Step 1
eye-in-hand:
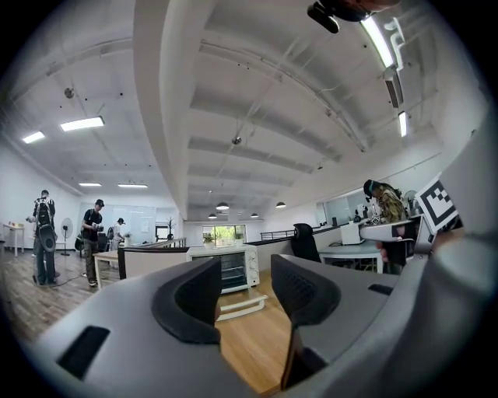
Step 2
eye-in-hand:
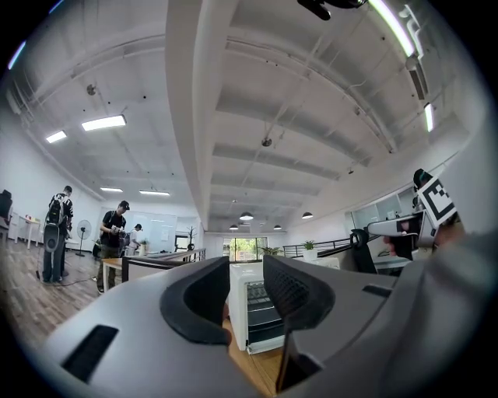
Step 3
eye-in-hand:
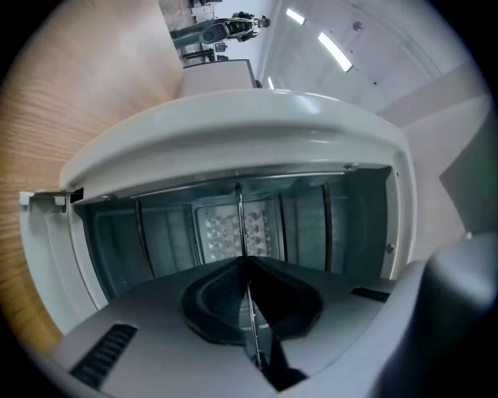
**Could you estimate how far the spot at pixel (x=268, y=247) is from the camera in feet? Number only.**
0.8

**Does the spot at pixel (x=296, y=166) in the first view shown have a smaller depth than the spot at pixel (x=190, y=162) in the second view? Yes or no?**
No

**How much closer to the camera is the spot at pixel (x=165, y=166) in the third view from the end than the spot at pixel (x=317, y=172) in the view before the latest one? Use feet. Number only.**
8.7

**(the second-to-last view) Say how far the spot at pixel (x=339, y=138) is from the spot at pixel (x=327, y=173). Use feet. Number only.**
6.7

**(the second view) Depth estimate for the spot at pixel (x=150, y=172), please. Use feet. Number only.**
12.1

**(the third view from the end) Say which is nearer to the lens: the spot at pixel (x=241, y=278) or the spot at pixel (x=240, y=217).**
spot at pixel (x=241, y=278)

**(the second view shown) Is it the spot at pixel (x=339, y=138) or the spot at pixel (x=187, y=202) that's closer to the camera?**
spot at pixel (x=339, y=138)

